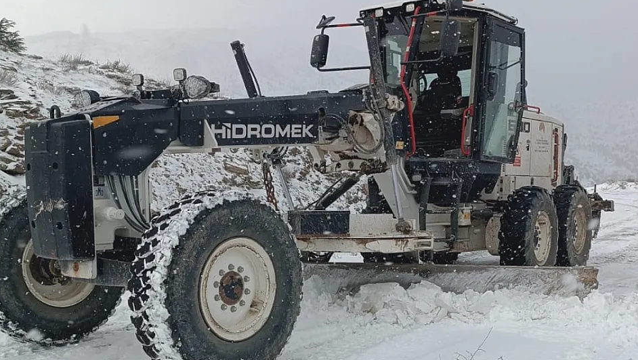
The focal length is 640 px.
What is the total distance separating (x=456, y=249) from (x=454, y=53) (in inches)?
95.8

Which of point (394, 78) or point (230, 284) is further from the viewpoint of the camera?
point (394, 78)

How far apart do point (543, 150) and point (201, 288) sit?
613 centimetres

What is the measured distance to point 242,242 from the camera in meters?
3.67

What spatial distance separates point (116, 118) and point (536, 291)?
3704mm

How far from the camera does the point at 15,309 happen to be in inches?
168

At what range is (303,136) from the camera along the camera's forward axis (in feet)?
15.7

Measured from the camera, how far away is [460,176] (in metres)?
6.39

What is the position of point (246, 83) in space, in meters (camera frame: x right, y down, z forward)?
(-0.63, -0.84, 5.58)

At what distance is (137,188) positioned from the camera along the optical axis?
424 cm

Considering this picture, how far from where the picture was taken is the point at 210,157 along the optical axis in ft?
38.1

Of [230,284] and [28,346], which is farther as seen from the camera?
[28,346]

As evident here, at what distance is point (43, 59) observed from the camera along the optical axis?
1429cm

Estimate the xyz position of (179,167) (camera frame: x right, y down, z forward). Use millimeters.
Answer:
(-2387, -220, 11006)

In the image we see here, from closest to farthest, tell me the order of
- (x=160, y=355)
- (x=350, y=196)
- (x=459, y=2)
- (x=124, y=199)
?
(x=160, y=355) < (x=124, y=199) < (x=459, y=2) < (x=350, y=196)

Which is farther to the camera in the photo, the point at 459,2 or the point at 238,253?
the point at 459,2

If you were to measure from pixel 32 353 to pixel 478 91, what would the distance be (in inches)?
184

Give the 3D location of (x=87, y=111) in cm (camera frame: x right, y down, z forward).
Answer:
(-144, -43, 401)

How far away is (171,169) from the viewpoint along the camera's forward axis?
35.5 ft

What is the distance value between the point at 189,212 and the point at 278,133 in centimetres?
136

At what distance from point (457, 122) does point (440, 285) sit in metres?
1.98

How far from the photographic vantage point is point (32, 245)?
438cm

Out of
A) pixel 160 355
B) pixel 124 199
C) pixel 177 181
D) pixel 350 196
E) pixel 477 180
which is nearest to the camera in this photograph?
pixel 160 355
